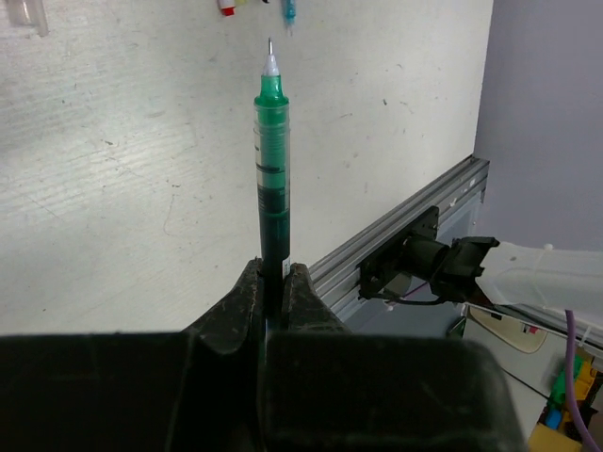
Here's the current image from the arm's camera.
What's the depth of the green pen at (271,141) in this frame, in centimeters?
10 cm

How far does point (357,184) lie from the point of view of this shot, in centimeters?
45 cm

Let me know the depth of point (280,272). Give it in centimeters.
12 cm

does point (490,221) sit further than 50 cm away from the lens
Yep

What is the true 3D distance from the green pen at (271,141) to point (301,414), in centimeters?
8 cm

